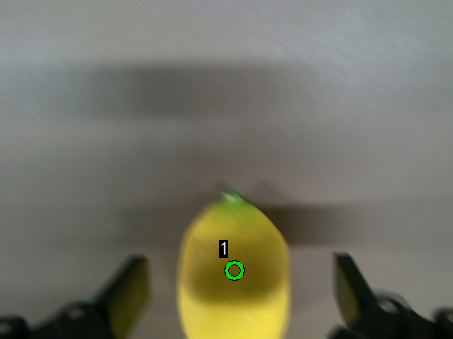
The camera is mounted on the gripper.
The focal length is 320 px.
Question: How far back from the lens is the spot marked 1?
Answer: 15cm

